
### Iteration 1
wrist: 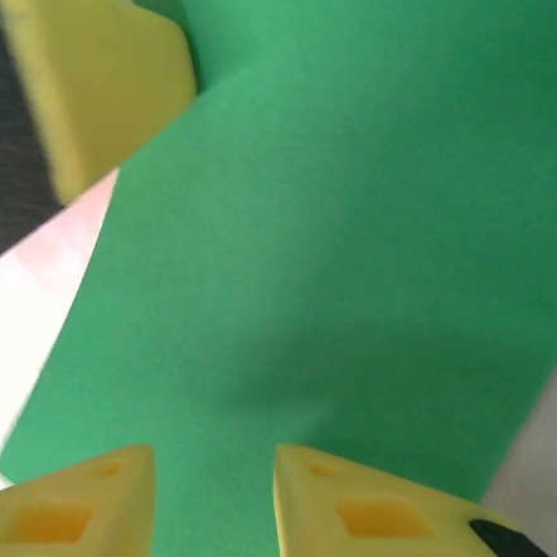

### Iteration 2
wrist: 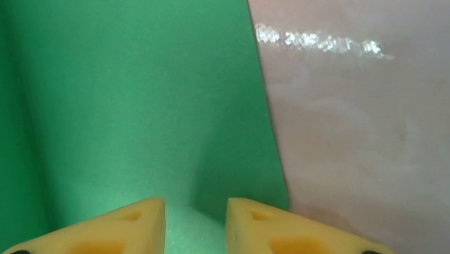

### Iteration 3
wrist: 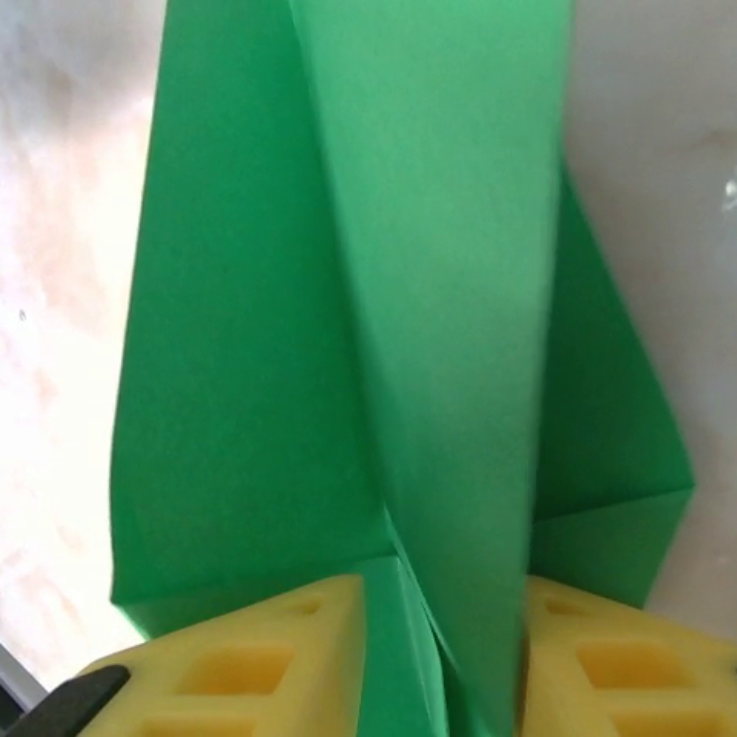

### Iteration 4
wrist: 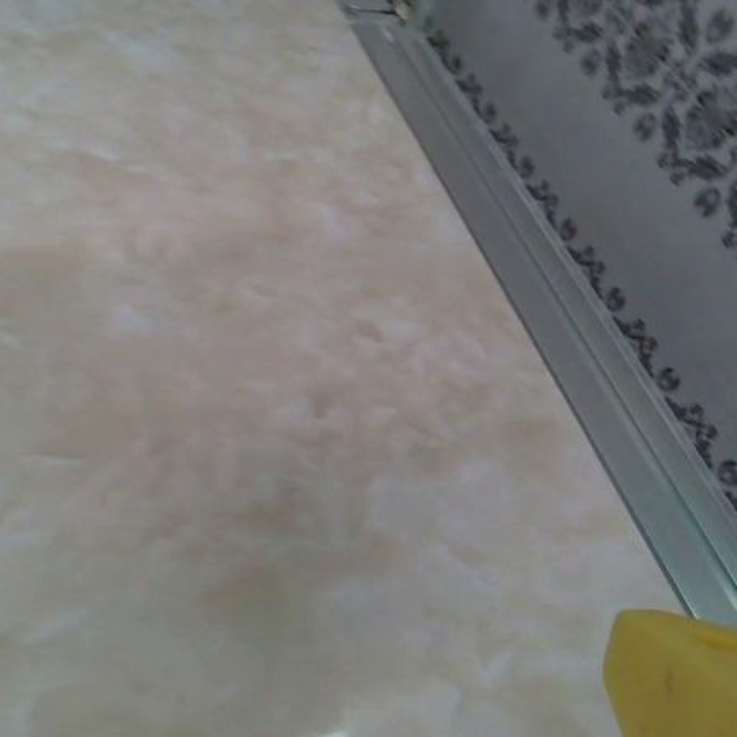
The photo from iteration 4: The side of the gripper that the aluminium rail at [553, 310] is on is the right.
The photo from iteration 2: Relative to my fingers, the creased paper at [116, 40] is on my left.
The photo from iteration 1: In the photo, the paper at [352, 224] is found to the right of the gripper.
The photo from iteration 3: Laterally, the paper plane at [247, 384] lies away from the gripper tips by 3.2 centimeters to the left.
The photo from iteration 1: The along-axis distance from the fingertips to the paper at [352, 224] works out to 1.4 centimeters.
